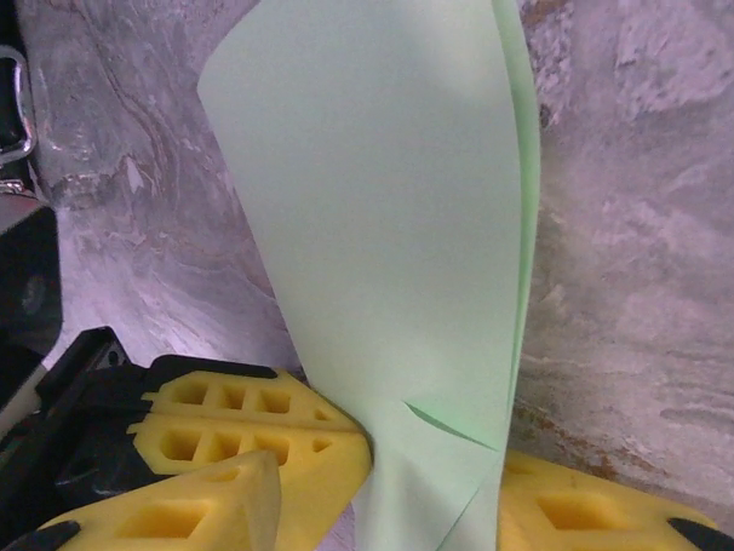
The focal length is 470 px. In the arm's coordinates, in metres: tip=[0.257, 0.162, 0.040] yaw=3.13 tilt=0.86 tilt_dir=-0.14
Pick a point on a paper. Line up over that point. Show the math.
Paper: at (363, 124)
Going straight down, the gripper lands at: (459, 416)
Gap right in the image: about -0.028 m
Gap up in the image: about 0.065 m
Image right, in the arm's axes = (cos(yaw), sin(yaw)) = (cos(3.13), sin(3.13)) = (-1.000, 0.012)
Image up, in the arm's axes = (-sin(yaw), cos(yaw)) = (-0.012, -1.000)
Move = gap right * image right + gap up * image up = -0.028 * (-1.000, 0.012) + 0.065 * (-0.012, -1.000) = (0.027, -0.065) m
Goal = tip + move = (0.257, 0.162) + (0.027, -0.065) = (0.284, 0.097) m
Distance to move = sqrt(0.027^2 + (-0.065)^2) = 0.070 m
Lined up before moving (within 0.02 m)? 0.070 >= 0.02, so no
